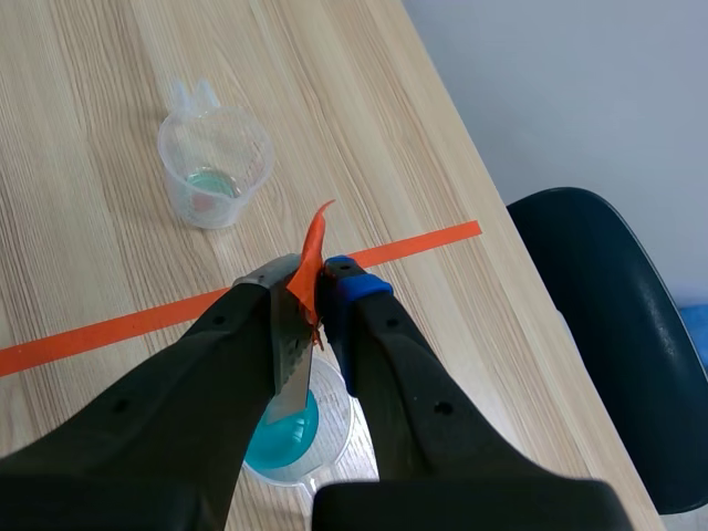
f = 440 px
(1) please estimate depth for the blue cup near (293, 437)
Solution: ~0.37 meters.
(2) The surface at (423, 451) nearer to the lens than the surface at (636, 194)?
Solution: Yes.
(3) Find the distance between the blue cup near (293, 437) and the surface at (7, 252).
Solution: ~0.28 meters.
(4) Identify the one closer to the camera: the surface at (38, 79) or the surface at (7, 252).
Solution: The surface at (7, 252).
(5) Camera-to-surface at (229, 189) range?
Solution: ~0.45 meters.
(6) How far away from the viewer does the surface at (636, 276) sit?
Solution: ~0.58 meters.
(7) Tell me the distance from the camera to the surface at (11, 220).
Solution: ~0.36 meters.
